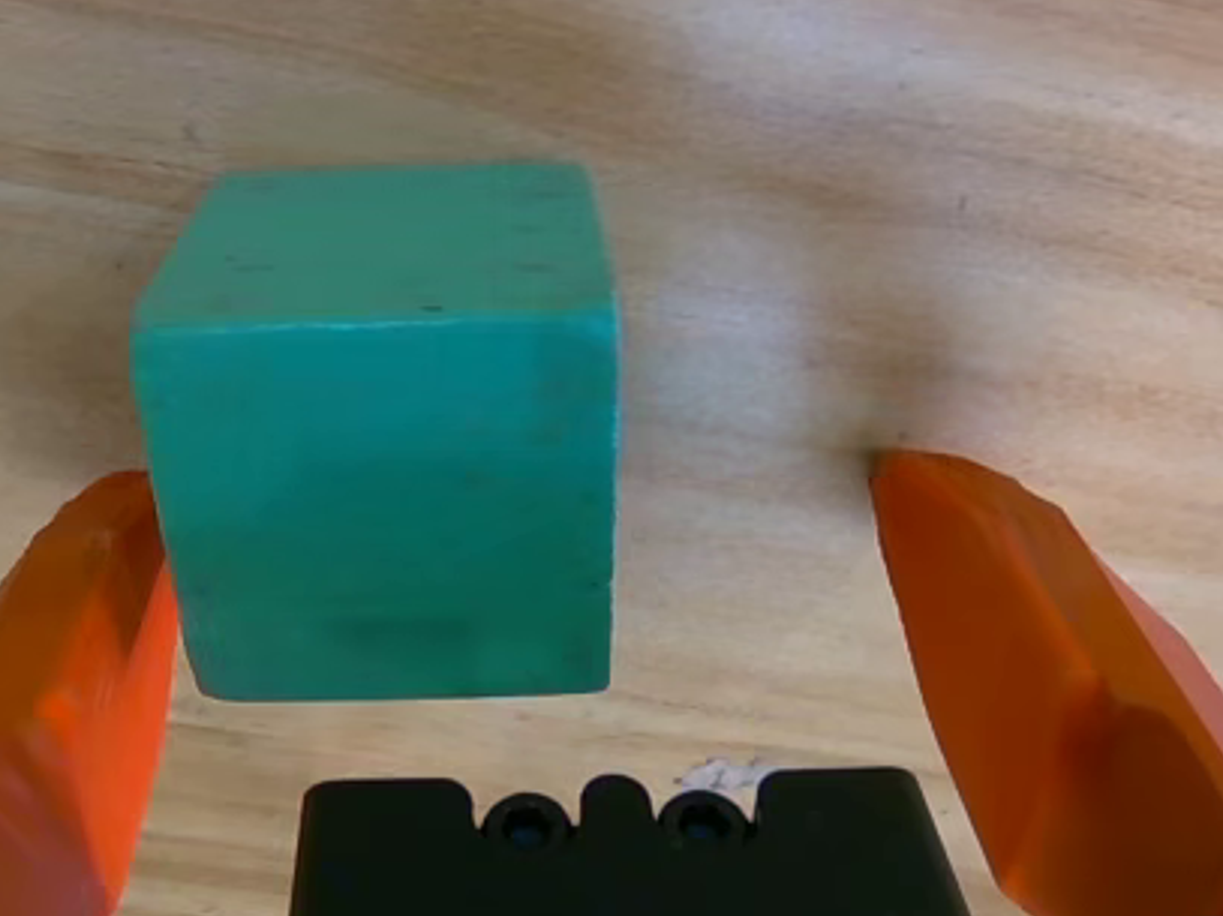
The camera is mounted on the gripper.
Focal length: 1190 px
A gripper closing on the green cube needs an opening of about 39 mm.
The distance between the lens and the green cube is 99 mm.
